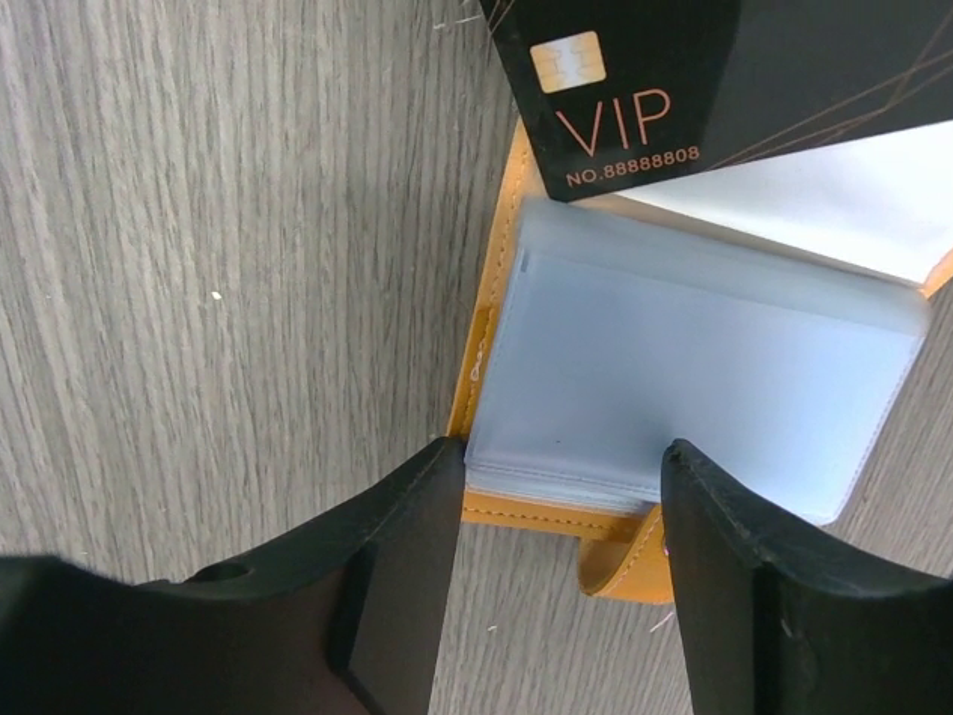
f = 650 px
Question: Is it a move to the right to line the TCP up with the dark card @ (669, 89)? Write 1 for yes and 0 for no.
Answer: 1

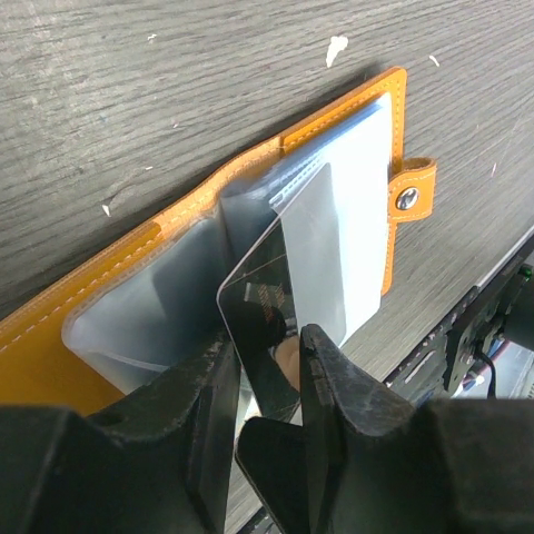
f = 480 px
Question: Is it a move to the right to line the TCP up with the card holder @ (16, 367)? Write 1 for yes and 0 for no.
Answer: 0

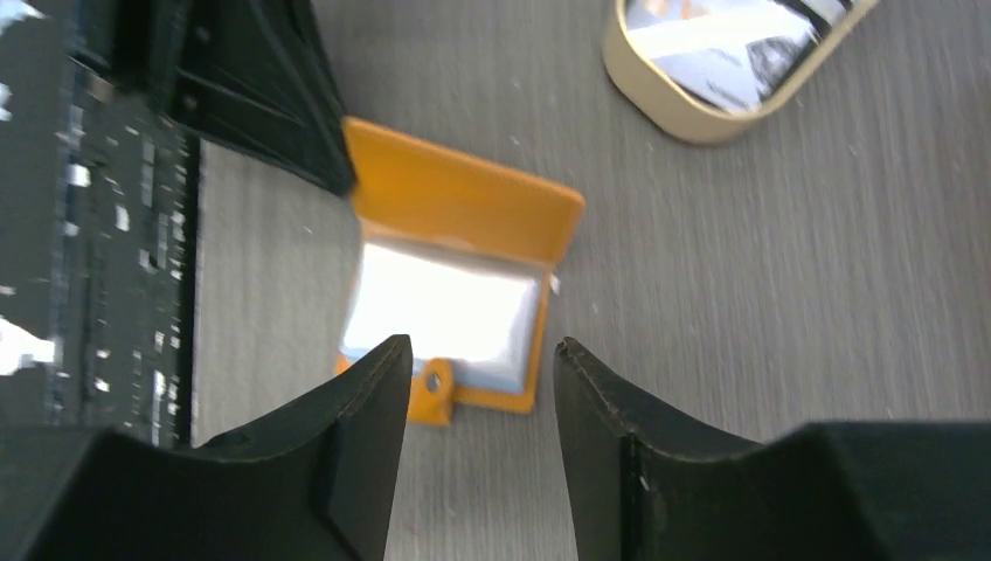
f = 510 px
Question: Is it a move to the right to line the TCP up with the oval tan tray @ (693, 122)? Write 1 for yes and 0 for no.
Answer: 1

